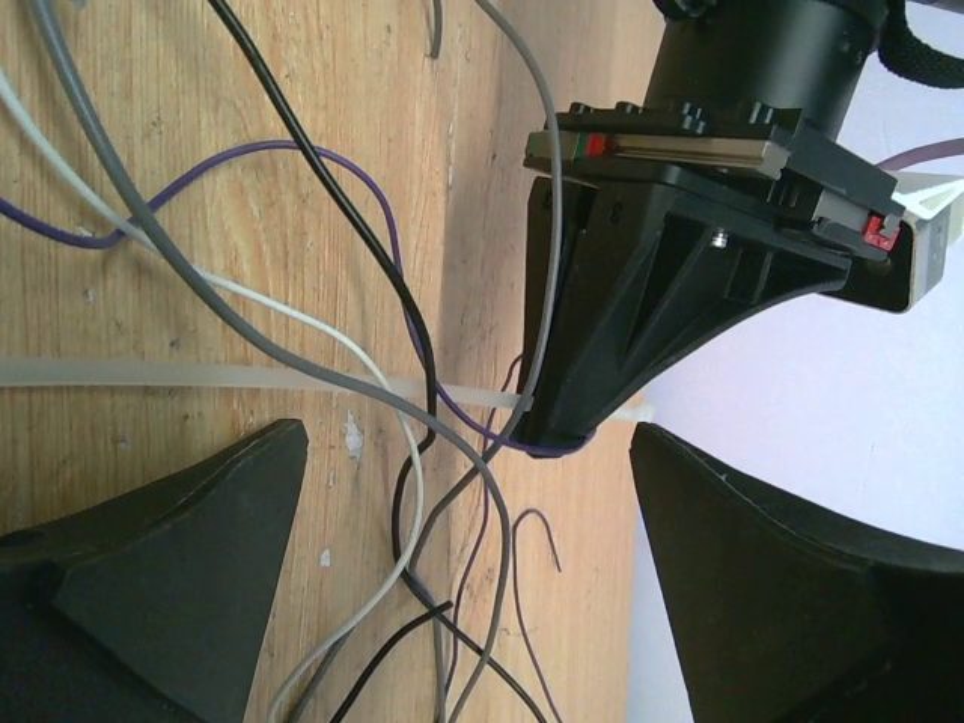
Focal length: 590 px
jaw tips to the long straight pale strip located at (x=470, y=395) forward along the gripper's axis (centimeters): 6.0
